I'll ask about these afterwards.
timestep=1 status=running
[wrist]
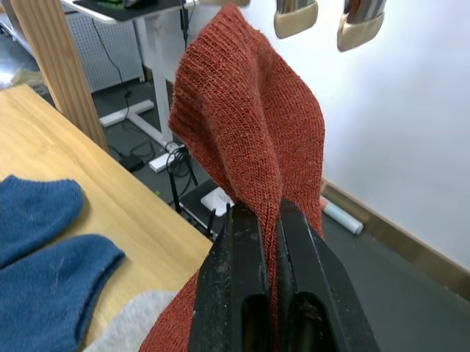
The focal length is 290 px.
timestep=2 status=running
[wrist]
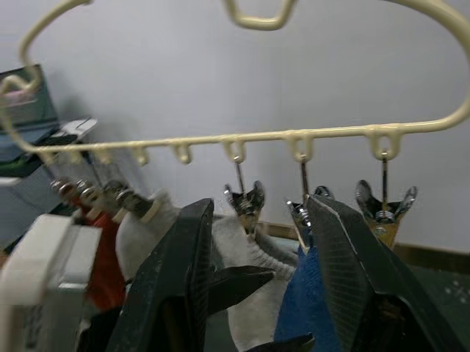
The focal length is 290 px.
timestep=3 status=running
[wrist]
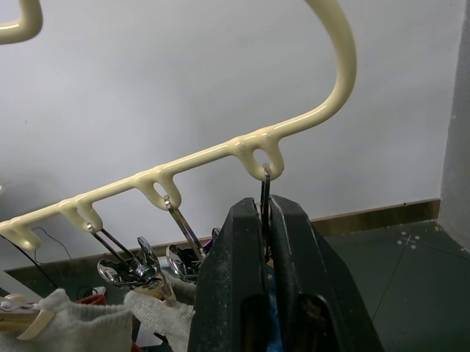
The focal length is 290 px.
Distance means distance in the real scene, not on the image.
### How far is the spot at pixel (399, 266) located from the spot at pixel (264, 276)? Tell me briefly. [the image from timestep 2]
About 0.141 m apart.

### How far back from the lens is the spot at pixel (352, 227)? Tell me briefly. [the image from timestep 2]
Approximately 0.076 m.

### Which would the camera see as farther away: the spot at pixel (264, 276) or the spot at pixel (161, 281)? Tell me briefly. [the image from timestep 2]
The spot at pixel (264, 276).

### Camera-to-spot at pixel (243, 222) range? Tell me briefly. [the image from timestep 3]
Around 0.078 m.

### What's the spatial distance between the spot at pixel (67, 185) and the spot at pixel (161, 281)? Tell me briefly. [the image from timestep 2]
Straight line: 0.245 m.

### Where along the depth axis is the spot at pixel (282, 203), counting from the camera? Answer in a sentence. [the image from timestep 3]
The depth is 0.091 m.

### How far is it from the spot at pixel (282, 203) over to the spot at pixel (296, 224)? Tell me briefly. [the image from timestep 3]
Roughly 0.014 m.

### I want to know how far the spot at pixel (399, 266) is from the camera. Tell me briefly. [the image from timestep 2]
Somewhere near 0.065 m.

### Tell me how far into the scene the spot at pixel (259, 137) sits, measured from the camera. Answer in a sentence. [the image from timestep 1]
I'd estimate 0.086 m.

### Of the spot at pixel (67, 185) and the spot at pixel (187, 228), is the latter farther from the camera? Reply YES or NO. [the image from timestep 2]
NO

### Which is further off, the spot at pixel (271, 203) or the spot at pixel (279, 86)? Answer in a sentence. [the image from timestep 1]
The spot at pixel (279, 86) is the more distant one.

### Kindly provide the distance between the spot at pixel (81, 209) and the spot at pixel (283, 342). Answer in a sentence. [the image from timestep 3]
I'd say 0.122 m.

